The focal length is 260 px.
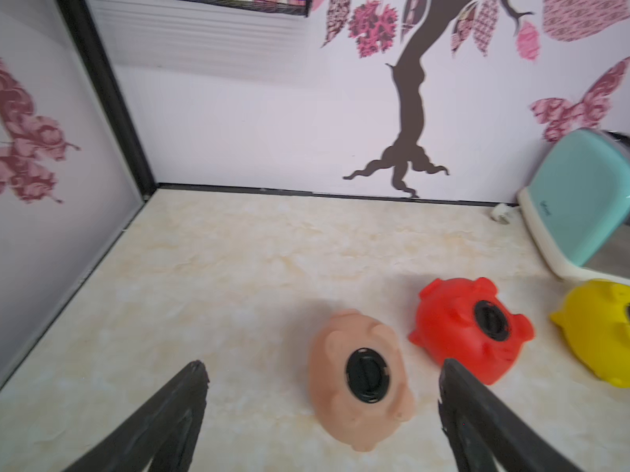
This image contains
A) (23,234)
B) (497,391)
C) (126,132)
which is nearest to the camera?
(497,391)

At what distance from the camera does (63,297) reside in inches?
16.95

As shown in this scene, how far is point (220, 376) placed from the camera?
336 mm

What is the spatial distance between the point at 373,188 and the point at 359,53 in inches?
10.77

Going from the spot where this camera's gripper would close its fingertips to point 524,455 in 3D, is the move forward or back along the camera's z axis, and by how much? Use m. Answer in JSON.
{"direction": "back", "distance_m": 0.038}

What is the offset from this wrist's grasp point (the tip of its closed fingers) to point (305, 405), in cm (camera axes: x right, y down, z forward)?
(-1.3, 14.0, 22.3)

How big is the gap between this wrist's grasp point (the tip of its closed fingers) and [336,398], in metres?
0.169

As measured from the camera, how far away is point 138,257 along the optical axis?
45.3 centimetres

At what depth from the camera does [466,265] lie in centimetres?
49.4

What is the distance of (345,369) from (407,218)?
398 mm

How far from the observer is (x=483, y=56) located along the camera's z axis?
475 millimetres

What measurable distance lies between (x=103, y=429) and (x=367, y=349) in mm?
293

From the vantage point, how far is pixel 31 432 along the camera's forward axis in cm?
29.0

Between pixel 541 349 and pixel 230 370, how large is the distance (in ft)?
1.457

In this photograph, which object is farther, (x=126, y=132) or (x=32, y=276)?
(x=126, y=132)

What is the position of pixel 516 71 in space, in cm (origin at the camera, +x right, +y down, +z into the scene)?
(39.3, -30.0, 49.3)

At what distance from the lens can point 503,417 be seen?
6.8cm

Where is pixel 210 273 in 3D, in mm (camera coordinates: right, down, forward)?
(-171, 57, 441)

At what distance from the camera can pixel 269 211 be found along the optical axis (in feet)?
1.841

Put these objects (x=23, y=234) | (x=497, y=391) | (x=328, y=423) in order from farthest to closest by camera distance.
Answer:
(x=23, y=234)
(x=497, y=391)
(x=328, y=423)

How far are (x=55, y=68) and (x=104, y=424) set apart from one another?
0.481 metres

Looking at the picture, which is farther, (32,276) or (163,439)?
(32,276)

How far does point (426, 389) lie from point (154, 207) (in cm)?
56.4

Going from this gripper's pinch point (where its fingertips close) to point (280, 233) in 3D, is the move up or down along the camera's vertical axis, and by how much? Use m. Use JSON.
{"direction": "up", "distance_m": 0.053}

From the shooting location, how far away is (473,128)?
1.835 feet

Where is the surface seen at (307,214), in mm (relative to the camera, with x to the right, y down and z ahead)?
(-14, -43, 562)

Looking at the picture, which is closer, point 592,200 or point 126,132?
point 592,200
